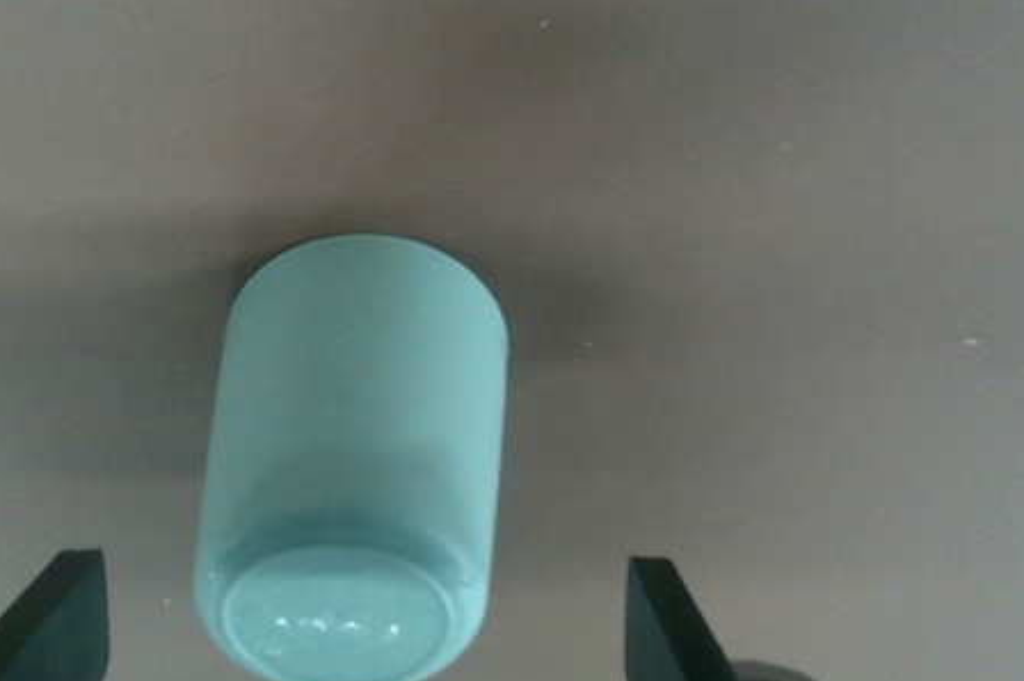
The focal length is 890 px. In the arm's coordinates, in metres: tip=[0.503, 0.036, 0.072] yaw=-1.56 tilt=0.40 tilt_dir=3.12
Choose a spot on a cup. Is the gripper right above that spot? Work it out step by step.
Cup: pixel (362, 435)
Going straight down, the gripper lands at: (375, 576)
Gap right in the image ≈ -0.003 m
Gap up in the image ≈ 0.018 m
Image right, in the arm's axes = (cos(yaw), sin(yaw)) = (cos(-1.56), sin(-1.56)) = (0.011, -1.000)
Image up, in the arm's axes = (-sin(yaw), cos(yaw)) = (1.000, 0.011)
Move = gap right × image right + gap up × image up = -0.003 × (0.011, -1.000) + 0.018 × (1.000, 0.011) = (0.018, 0.003) m
Goal = tip + move = (0.503, 0.036) + (0.018, 0.003) = (0.521, 0.039) m
Length of the move = √(0.018² + 0.003²) = 0.018 m
Lined up (within 0.02 m)? 0.018 < 0.02, so yes
